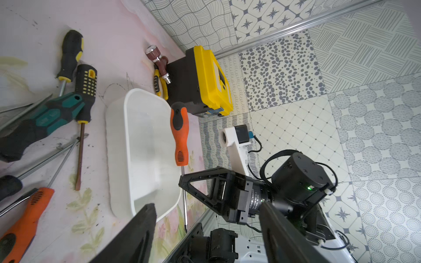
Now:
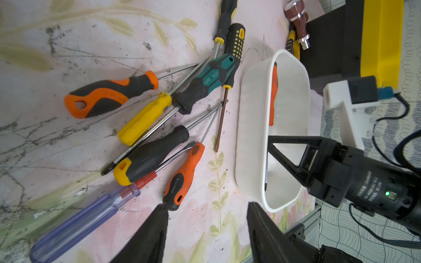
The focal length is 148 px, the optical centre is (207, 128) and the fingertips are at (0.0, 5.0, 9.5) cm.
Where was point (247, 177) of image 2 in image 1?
[121, 204]
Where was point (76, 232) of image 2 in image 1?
out of view
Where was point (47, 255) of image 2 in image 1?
out of view
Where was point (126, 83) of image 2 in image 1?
out of view
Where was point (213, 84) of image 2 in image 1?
[54, 123]
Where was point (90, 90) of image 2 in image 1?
out of view
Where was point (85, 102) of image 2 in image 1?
out of view
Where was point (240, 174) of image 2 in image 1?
[115, 203]
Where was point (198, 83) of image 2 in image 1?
[28, 125]
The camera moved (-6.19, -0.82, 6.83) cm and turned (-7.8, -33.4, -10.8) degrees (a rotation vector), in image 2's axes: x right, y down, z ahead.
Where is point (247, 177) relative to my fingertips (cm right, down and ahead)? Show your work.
Match in image 1: (121, 204)
Lens distortion: small
With the camera's turn undone = (121, 204) rotated by (7.8, 33.4, 10.8) degrees = (208, 164)
Shift in x = 208 - 247 = -39 px
Pixels from centre = 208 - 207 = 1 px
Depth = (focal length · move right - pixels from centre · move ahead) / shift = (148 · (-6.19) - 1 · 6.83) / (-39) = (-916.12 - 6.83) / (-39) = -922.95 / (-39) = 23.7 cm
Right of the camera ≈ 6.3 cm
Down from the camera ≈ 7.5 cm
From the fingertips = (right, down, depth) - fingertips = (6.3, 7.5, 23.7) - (0.0, 5.0, 9.5) = (6.3, 2.5, 14.2) cm
If I closed now, would that point be between the fingertips? no
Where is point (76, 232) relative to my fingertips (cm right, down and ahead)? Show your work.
Match in image 1: out of view, so can't triangulate
Depth by eye ≈ 12.4 cm
Right of the camera ≈ -11.0 cm
Down from the camera ≈ 8.3 cm
From the fingertips = (right, down, depth) - fingertips = (-11.0, 8.3, 12.4) - (0.0, 5.0, 9.5) = (-11.0, 3.3, 2.9) cm
If I closed now, would that point be between the fingertips? no
